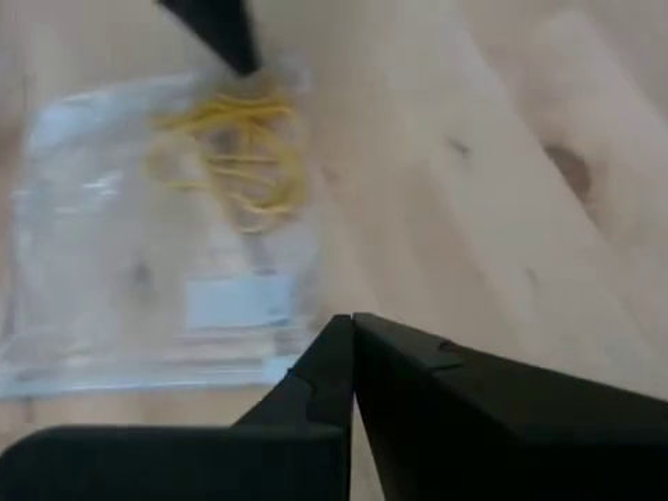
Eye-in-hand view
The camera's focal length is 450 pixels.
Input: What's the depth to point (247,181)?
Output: ~0.208 m
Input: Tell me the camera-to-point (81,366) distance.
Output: ~0.195 m
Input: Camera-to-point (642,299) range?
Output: ~0.165 m
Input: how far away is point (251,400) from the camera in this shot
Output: ~0.177 m
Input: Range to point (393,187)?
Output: ~0.194 m
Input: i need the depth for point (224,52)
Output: ~0.192 m
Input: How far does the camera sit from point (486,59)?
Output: ~0.206 m
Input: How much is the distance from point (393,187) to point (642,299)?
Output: ~0.100 m
